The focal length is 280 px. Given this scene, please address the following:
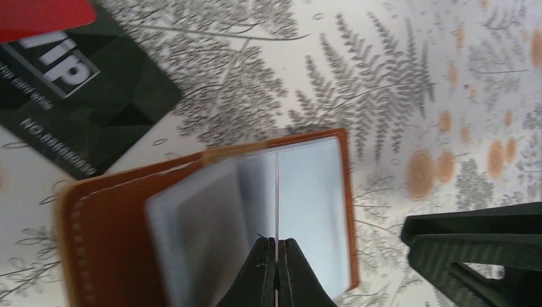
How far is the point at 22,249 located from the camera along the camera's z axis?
0.311 feet

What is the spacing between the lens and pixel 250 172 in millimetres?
134

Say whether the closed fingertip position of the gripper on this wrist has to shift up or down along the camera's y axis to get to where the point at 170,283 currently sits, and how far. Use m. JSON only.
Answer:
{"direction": "down", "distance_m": 0.018}

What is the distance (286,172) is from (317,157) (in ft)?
0.07

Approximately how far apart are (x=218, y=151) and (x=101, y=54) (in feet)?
0.20

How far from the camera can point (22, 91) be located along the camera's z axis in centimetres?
9.2

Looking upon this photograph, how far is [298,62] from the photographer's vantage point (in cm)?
15.3

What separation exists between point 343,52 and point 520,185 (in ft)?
1.09

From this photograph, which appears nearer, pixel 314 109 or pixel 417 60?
pixel 314 109

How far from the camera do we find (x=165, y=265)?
10.9 centimetres

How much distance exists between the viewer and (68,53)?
98mm

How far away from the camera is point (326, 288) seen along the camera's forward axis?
0.17 m

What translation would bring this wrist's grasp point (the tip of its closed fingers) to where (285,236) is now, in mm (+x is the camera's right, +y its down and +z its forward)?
(5, 10, 52)

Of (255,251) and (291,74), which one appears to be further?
(291,74)

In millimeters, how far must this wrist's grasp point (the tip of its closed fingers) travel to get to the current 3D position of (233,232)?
39

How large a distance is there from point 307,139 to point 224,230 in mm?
68

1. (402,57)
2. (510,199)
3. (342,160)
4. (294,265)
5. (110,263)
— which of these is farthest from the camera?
(510,199)

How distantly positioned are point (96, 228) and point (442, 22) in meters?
0.28

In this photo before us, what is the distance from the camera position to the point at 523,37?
1.057 ft

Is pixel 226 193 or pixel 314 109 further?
pixel 314 109

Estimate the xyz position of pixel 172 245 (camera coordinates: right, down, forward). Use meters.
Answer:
(-0.040, 0.037, 0.110)

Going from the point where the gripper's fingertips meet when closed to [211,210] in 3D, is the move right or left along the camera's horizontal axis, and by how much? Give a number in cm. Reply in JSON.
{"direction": "left", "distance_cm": 2.8}

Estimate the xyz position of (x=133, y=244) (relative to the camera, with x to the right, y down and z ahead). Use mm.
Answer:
(-56, 37, 111)

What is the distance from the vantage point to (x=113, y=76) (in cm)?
10.6

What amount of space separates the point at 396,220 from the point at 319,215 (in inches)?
3.31

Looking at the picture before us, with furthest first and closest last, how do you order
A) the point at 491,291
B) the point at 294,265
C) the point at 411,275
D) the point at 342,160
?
the point at 411,275 → the point at 342,160 → the point at 491,291 → the point at 294,265

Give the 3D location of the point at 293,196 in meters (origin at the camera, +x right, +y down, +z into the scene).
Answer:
(0.011, 0.023, 0.148)
